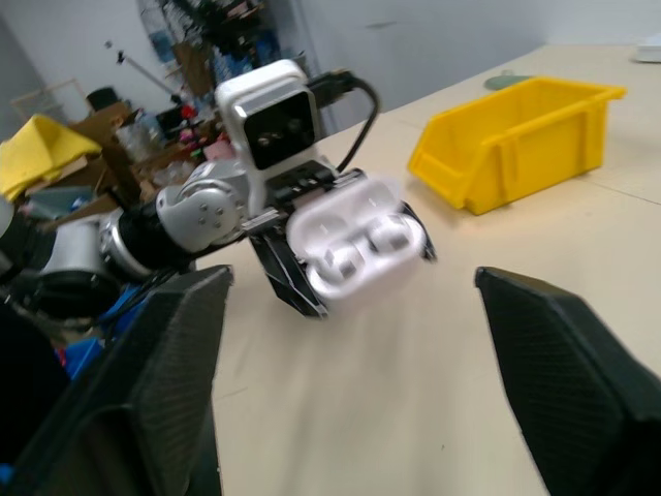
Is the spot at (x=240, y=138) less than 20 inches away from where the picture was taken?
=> Yep.
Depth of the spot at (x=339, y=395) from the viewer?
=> About 11.3 inches.
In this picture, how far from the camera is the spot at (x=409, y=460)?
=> About 9.2 inches.
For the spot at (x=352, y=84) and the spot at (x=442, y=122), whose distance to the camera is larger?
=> The spot at (x=442, y=122).
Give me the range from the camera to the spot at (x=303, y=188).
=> About 9.1 inches.
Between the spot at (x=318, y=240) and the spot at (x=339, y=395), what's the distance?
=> About 6.0 inches.
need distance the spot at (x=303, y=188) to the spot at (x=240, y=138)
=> About 1.8 inches.
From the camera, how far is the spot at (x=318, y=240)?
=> About 7.2 inches.
